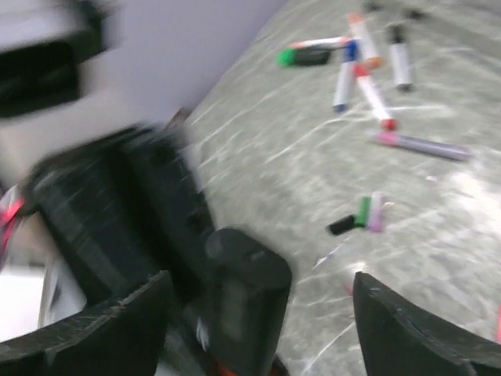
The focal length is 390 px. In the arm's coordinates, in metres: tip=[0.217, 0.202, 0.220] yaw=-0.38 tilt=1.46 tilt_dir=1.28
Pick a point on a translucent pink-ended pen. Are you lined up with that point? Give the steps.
Translucent pink-ended pen: pixel (444, 151)
Where the gripper would land if it went straight down: (452, 371)
Offset right in the image ~ 0.041 m, after correcting for the viewing angle (in raw pixels, the point is left of the landing spot)
Offset up in the image ~ 0.191 m
Image right, in the arm's axes = (cos(yaw), sin(yaw)) = (cos(-0.38), sin(-0.38)) = (0.929, -0.371)
Image up, in the arm's axes = (-sin(yaw), cos(yaw)) = (0.371, 0.929)
Move = offset right * image right + offset up * image up = 0.041 * (0.929, -0.371) + 0.191 * (0.371, 0.929) = (0.109, 0.162) m
Goal = tip + move = (0.217, 0.202) + (0.109, 0.162) = (0.326, 0.364) m
Distance to move = sqrt(0.109**2 + 0.162**2) = 0.195 m
Lined up (within 0.02 m)? 0.195 >= 0.02, so no
